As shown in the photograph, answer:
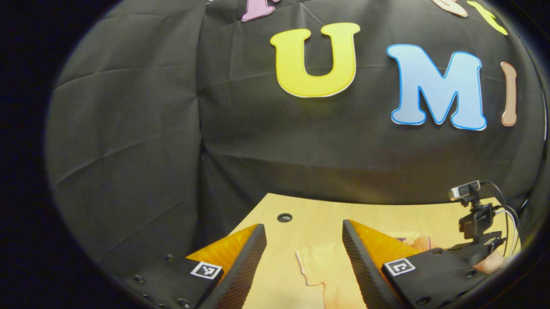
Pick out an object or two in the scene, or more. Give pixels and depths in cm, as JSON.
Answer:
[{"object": "shirt", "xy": [329, 273], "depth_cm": 34.2}]

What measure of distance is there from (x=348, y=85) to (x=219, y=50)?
2.472 ft

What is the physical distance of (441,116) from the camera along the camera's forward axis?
380 mm

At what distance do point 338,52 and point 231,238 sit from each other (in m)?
0.706

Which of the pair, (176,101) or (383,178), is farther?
(176,101)

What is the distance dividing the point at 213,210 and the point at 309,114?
0.894 m

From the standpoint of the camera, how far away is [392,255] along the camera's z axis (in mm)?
68

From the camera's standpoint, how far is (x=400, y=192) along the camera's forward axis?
1.766ft

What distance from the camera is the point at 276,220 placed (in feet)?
1.975

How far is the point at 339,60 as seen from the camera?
20.77 inches

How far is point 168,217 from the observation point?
0.741 m

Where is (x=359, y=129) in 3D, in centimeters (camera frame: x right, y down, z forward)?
(29.8, -10.1, 55.5)

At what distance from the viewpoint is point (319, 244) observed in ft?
1.516

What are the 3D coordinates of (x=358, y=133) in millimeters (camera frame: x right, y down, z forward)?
(295, -84, 560)

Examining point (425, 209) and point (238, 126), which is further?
point (238, 126)

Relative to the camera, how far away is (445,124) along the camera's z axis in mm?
382

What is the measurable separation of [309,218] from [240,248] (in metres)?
0.548

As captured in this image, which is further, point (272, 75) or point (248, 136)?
point (248, 136)
